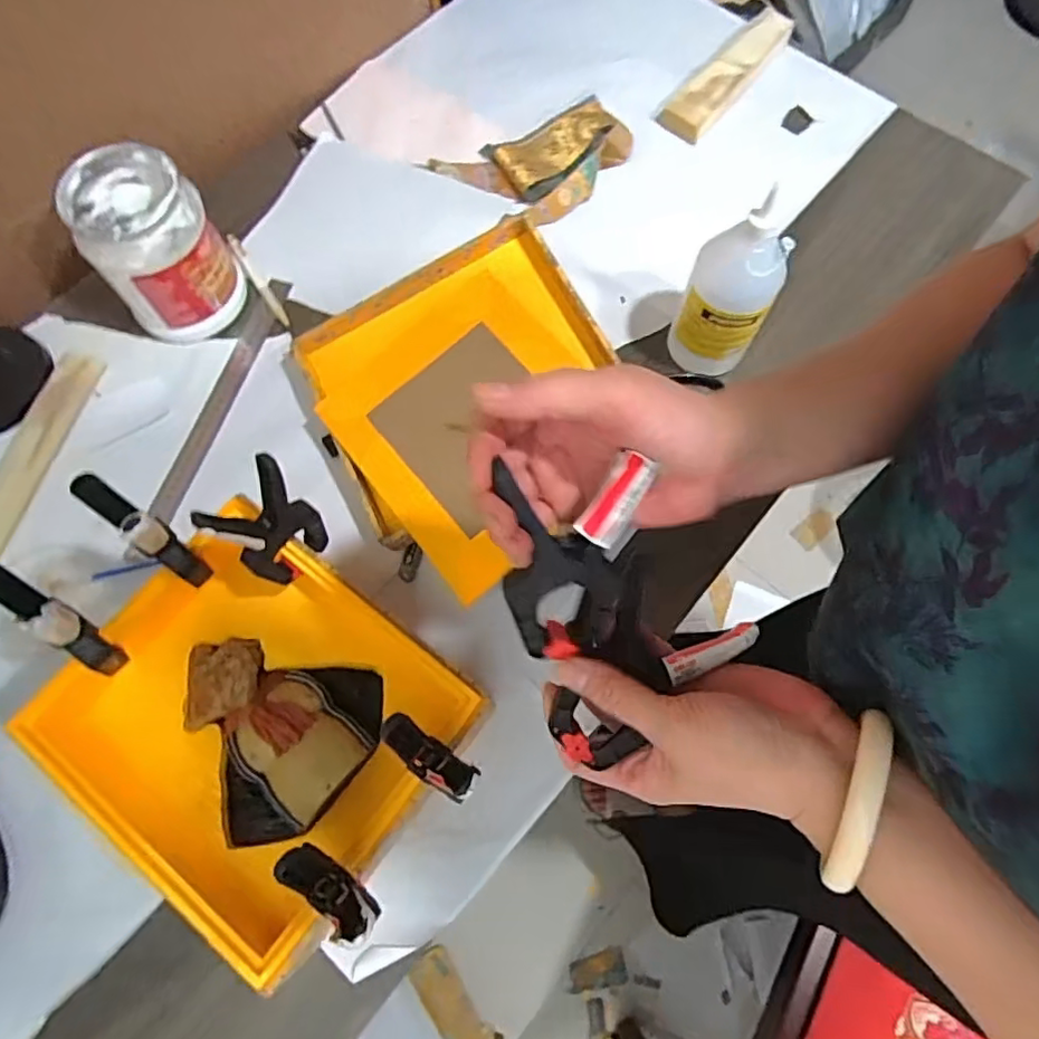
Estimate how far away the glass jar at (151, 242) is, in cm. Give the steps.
Endpoints: (81, 154), (229, 327)
True size ≈ 22.1 cm
Size in the image = sqrt((229 - 81)^2 + (327 - 154)^2) = 228 px
Focal length ≈ 650 px
Distance from the camera = focal length * true size / size in the image = 650 * 22.1 / 228 = 63.0 cm
